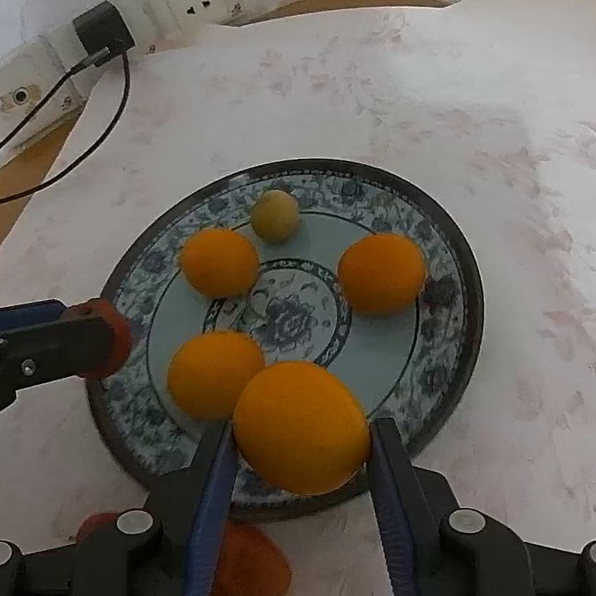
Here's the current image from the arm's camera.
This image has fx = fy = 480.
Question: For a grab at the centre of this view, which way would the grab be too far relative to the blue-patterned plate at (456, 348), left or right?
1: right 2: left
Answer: 2

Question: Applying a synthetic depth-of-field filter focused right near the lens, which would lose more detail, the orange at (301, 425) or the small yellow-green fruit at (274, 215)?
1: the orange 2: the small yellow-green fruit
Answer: 2

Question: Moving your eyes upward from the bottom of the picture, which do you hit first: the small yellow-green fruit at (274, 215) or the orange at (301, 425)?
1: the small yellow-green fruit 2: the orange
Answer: 2

